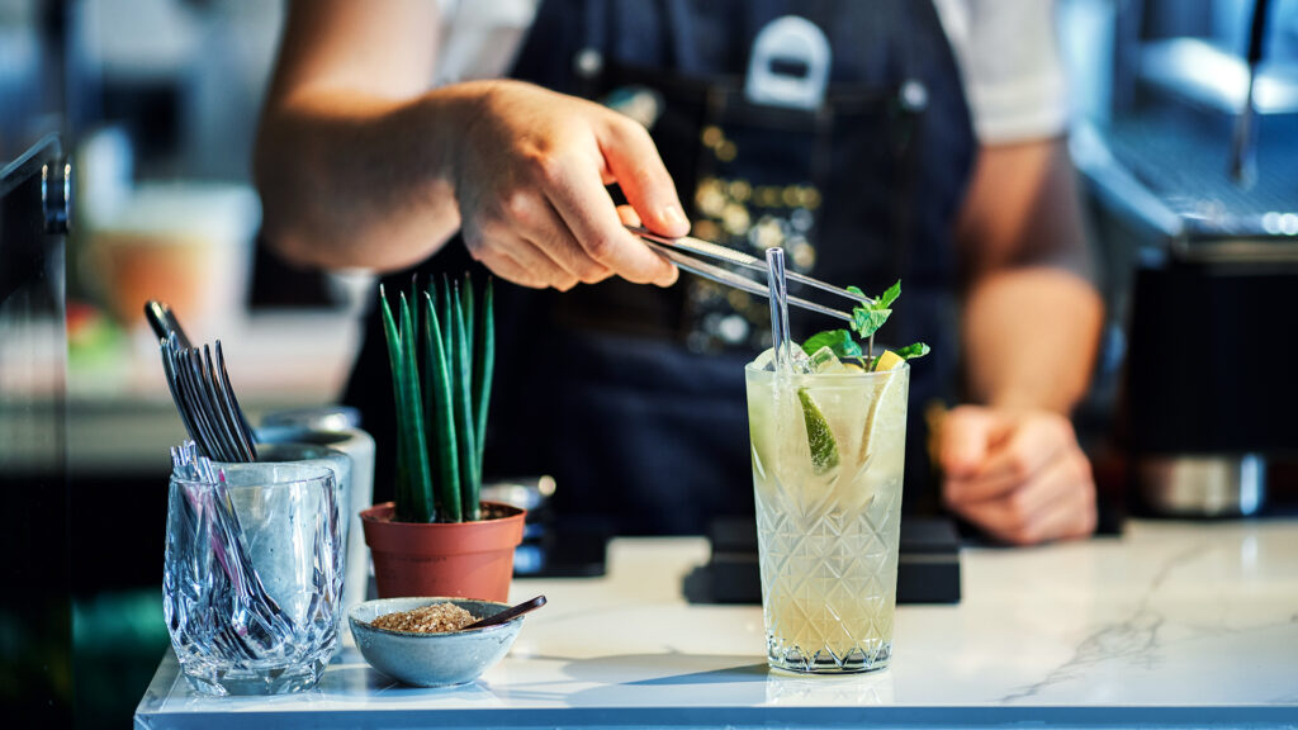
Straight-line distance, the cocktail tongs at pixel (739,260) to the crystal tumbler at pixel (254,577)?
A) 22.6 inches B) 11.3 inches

B

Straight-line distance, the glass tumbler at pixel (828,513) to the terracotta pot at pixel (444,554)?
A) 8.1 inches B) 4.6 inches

A

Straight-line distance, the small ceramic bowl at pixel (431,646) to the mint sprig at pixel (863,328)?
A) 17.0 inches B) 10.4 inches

B

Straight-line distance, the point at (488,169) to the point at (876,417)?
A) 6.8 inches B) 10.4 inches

B

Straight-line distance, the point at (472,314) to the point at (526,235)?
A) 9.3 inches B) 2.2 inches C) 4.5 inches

B

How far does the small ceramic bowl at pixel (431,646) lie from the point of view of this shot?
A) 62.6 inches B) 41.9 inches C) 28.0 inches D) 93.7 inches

B

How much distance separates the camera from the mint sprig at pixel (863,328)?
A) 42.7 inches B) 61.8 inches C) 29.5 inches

A

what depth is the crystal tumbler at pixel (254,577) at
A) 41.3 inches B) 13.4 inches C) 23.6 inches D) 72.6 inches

A

